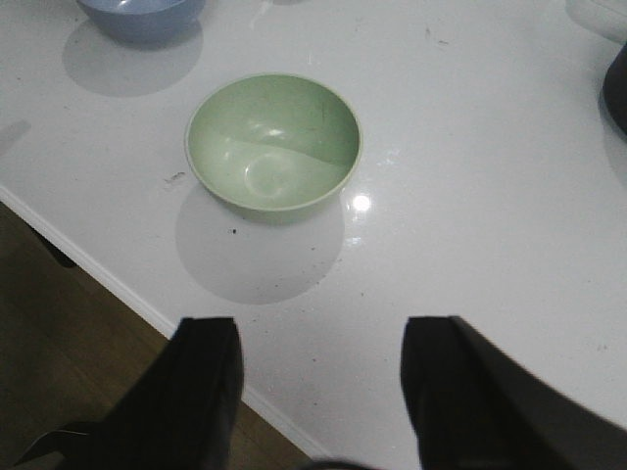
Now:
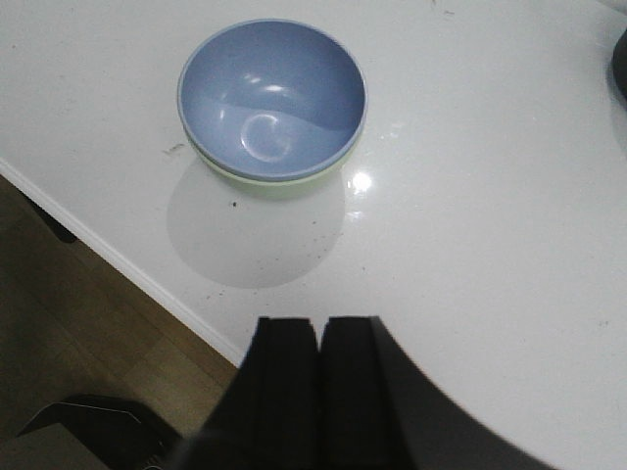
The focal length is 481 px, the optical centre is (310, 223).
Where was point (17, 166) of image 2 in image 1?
[20, 196]
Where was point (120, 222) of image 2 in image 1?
[120, 250]
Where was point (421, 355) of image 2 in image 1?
hidden
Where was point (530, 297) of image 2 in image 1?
[529, 321]
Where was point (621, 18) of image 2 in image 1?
[612, 45]
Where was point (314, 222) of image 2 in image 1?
[313, 248]
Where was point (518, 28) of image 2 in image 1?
[511, 57]
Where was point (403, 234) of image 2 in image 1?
[401, 259]
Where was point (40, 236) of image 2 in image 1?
[41, 261]
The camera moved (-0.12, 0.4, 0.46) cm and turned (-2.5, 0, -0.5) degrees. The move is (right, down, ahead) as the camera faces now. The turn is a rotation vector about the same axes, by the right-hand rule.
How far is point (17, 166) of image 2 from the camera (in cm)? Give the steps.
Same point in image 1: (20, 196)
Lens distortion: small
Without the rotation = (20, 196) rotated by (2.5, 0, 0.5) degrees = (19, 172)
Shift in y = 172 − 166 = 6 px, too small to triangulate
Estimated depth ≈ 39.2 cm
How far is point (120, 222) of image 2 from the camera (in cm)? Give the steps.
Same point in image 1: (120, 250)
Lens distortion: small
Without the rotation = (120, 250) rotated by (2.5, 0, 0.5) degrees = (120, 227)
Shift in y = 227 − 222 = 5 px, too small to triangulate
Estimated depth ≈ 37.2 cm
